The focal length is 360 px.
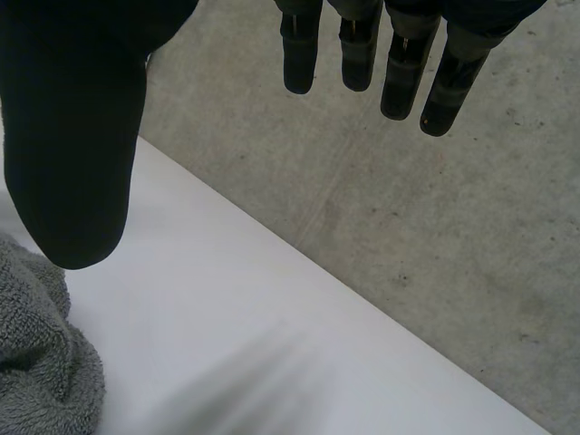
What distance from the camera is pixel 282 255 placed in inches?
26.52

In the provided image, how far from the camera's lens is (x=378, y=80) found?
650 millimetres

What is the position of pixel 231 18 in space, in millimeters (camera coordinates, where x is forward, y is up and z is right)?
(783, 433, -122)

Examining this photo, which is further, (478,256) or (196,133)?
(196,133)

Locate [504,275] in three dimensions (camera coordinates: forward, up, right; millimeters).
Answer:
(577, -99, 354)

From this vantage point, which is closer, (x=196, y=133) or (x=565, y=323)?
(x=565, y=323)

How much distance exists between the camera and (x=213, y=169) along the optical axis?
827 millimetres

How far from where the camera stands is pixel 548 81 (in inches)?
21.17

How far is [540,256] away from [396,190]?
24.5 centimetres

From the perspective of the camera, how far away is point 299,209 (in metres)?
0.73

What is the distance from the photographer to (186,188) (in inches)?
29.38

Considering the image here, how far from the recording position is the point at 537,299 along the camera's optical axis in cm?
55.8

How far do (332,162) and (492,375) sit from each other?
1.521 feet

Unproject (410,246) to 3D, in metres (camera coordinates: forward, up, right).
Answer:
(0.640, -0.057, 0.223)

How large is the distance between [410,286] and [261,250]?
278mm

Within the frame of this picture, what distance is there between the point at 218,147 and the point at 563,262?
680 millimetres

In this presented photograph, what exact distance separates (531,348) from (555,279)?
11.8 cm

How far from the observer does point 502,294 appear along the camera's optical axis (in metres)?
0.58

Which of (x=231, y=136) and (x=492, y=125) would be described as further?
(x=231, y=136)

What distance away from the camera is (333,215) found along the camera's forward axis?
0.70 meters

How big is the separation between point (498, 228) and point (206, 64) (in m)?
0.69
